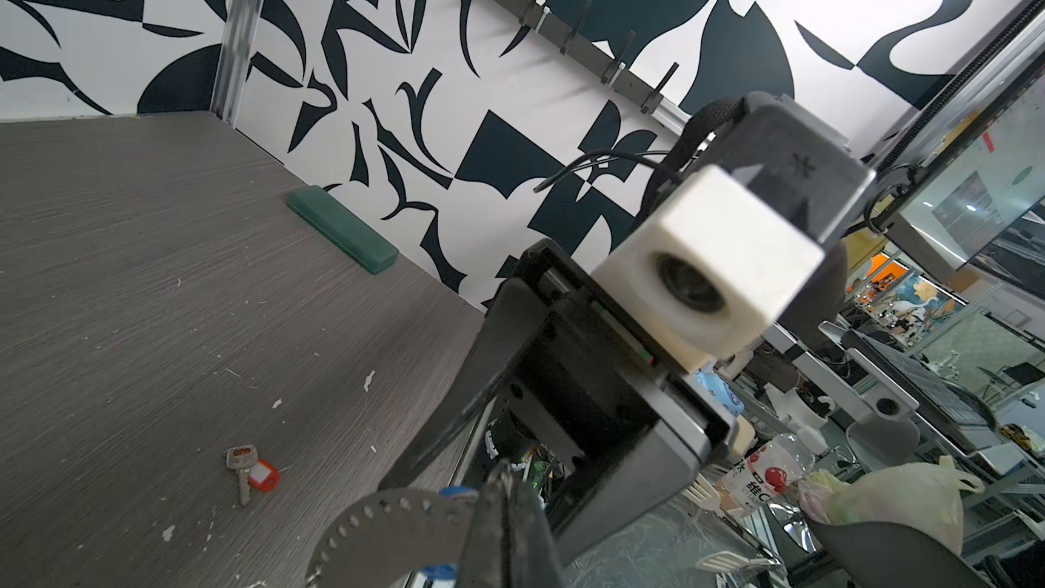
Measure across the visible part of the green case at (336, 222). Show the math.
True size ≈ 20.5 cm
Opposite edges: (295, 189), (390, 266)
Size in pixels = √((390 − 295)² + (266 − 189)²) = 122 px
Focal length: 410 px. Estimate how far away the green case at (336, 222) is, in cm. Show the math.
Distance from the camera = focal length × true size ÷ size in pixels = 410 × 20.5 ÷ 122 = 68.9 cm
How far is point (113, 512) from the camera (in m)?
0.315
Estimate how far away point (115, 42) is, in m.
0.604
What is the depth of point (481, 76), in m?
0.696
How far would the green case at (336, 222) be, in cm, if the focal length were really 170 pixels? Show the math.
Distance from the camera = focal length × true size ÷ size in pixels = 170 × 20.5 ÷ 122 = 28.6 cm
